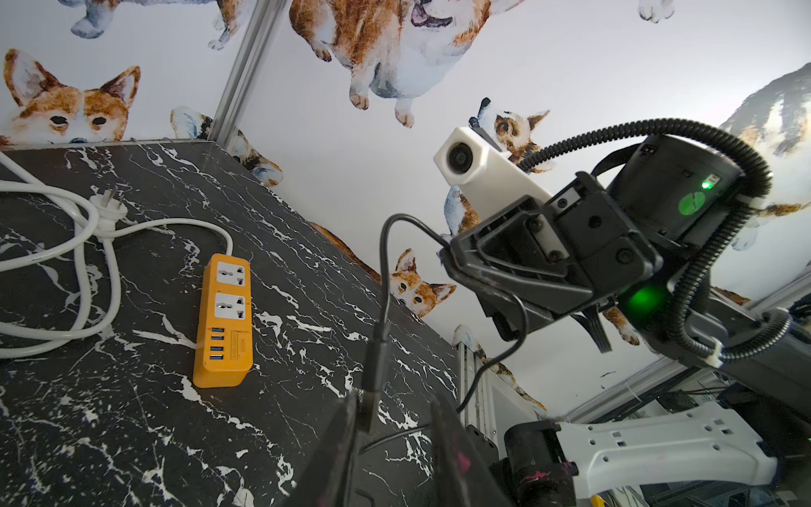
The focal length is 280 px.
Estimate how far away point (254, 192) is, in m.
0.586
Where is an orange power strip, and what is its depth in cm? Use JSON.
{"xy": [224, 325], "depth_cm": 32.6}
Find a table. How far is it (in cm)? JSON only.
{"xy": [109, 417], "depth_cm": 24.3}
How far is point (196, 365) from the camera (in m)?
0.301
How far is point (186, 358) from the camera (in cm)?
30.9
